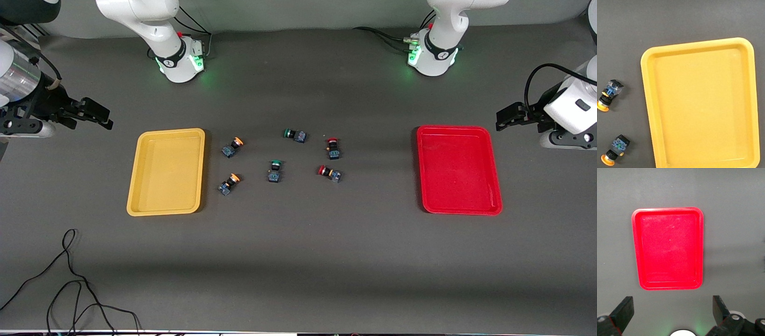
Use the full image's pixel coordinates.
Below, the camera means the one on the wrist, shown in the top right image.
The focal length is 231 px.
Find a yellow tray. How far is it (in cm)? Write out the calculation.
Position in the image: (700, 110)
Edge pixels: (648, 115), (757, 103)
Apparent size = √((757 − 648)² + (115 − 103)²) = 110 px
Actual size ≈ 26.9 cm
Distance = focal length × actual size ÷ apparent size = 231 × 26.9 ÷ 110 = 56.5 cm
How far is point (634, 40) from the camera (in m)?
0.56
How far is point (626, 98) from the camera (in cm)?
59.4
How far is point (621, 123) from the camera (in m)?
0.61
